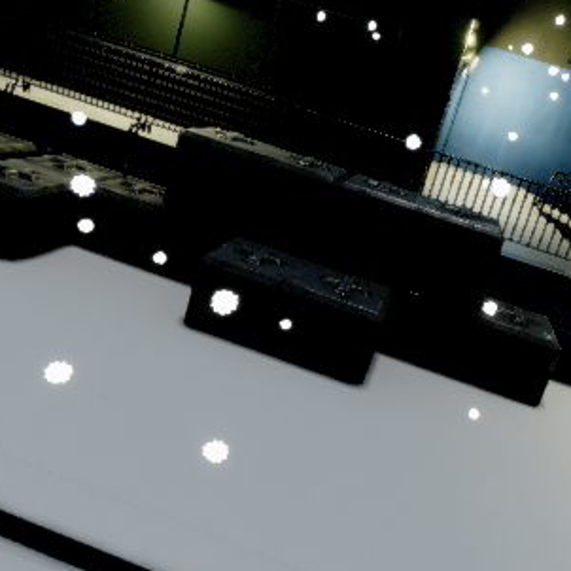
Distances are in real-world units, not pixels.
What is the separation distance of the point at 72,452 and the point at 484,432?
12.3 ft

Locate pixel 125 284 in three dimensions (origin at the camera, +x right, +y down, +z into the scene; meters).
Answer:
(-1.74, -0.08, 7.33)

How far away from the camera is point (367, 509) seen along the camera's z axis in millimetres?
4681

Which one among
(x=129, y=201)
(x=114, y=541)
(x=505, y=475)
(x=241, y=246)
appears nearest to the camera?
(x=114, y=541)

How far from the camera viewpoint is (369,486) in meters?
4.92

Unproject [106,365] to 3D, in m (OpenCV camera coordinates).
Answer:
(-1.48, 0.63, 5.70)

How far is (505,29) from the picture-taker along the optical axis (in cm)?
1526

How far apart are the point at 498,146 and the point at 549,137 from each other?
1443 millimetres

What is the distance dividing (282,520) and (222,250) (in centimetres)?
308

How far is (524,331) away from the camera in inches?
264

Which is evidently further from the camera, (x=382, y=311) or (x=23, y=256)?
(x=23, y=256)

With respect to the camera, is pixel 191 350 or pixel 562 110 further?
pixel 562 110

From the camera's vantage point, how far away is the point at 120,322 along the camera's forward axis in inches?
255

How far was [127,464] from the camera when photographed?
4612 millimetres

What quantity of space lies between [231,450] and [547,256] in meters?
5.42

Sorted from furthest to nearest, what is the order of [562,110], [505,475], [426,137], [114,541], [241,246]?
[562,110] > [426,137] > [241,246] > [505,475] > [114,541]

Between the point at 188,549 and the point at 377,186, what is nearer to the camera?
the point at 188,549

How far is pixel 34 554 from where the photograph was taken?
404 centimetres

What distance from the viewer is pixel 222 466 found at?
4.79 m

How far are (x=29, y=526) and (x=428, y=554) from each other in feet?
8.27

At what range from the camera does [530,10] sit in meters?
14.9

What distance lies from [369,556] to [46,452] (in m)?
2.26

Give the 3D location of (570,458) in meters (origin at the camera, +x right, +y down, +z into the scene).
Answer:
(2.89, 1.72, 6.02)
